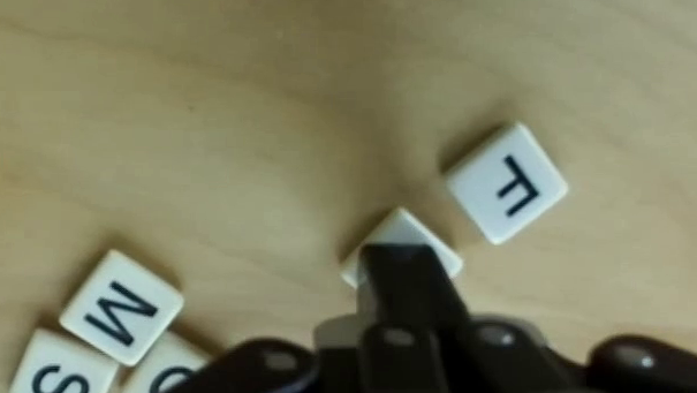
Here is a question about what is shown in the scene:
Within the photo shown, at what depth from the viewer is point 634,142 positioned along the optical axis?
175 millimetres

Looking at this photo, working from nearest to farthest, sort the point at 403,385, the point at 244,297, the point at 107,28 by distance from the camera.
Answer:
the point at 403,385 → the point at 107,28 → the point at 244,297

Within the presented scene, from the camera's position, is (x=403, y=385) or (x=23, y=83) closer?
(x=403, y=385)

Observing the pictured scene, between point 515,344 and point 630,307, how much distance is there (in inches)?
2.66

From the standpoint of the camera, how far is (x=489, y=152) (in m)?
0.166

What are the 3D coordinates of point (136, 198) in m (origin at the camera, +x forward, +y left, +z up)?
(0.160, 0.041, 0.000)

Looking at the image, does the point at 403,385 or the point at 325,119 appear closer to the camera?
the point at 403,385

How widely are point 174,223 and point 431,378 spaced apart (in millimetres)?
67

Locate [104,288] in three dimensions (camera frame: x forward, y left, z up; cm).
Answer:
(15.9, 4.7, -1.8)

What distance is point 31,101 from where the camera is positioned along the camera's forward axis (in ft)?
0.493

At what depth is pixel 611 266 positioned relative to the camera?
0.184m

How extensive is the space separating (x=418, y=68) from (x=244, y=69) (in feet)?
0.108

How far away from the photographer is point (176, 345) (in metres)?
0.167

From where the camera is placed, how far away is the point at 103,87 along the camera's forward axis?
0.498ft

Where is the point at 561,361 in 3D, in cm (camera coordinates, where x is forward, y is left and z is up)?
(13.4, -3.2, -2.5)

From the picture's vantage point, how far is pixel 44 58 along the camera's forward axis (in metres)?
0.148

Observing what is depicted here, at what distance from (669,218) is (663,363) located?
66 mm

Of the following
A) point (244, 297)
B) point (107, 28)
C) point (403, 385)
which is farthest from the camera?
point (244, 297)

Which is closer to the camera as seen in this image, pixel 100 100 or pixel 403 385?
pixel 403 385

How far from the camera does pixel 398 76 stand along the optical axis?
0.162 metres

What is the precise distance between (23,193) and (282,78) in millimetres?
54

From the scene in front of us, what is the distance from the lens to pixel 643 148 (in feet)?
0.578

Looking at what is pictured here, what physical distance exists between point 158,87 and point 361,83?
0.038 m
